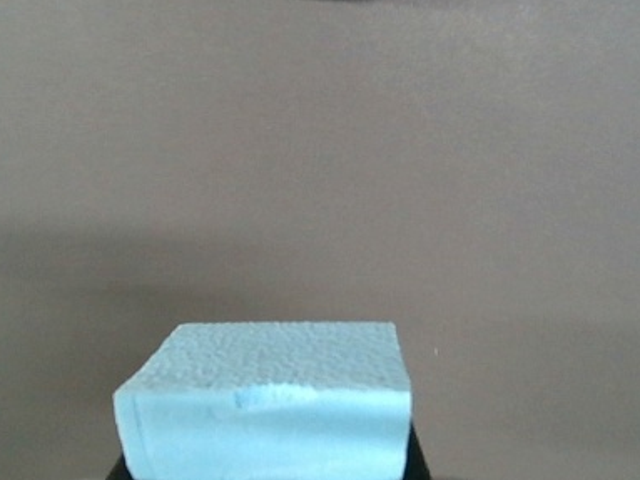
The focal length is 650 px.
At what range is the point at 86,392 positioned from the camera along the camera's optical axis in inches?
15.27

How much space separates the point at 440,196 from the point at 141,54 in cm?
18.1

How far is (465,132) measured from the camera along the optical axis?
0.353 meters

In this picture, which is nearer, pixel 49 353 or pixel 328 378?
pixel 328 378

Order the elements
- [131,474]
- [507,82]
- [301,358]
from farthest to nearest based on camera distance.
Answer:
[507,82], [301,358], [131,474]

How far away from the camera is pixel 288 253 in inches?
14.50

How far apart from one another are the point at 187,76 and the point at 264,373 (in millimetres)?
240

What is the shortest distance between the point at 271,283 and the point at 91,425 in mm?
144

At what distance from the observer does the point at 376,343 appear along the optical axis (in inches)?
6.87

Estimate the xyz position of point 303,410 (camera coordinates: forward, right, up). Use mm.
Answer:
(141, -4, -37)

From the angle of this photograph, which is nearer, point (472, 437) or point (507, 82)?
point (507, 82)

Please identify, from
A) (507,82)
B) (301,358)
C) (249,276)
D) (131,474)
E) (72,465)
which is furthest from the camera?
(72,465)

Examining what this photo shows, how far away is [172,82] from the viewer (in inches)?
13.76

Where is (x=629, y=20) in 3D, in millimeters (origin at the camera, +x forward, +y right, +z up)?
(340, 163, 116)

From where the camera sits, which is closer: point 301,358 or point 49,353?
point 301,358

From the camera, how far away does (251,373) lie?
150 mm

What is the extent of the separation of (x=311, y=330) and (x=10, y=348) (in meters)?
0.272

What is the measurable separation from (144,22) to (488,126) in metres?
0.194

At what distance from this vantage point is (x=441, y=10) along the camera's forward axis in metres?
0.340

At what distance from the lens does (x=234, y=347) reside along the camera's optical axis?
0.171m

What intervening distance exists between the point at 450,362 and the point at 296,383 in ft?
0.831

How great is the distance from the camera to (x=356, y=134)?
354mm

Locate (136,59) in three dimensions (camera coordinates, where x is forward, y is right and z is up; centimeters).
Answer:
(34.7, -10.0, 9.8)
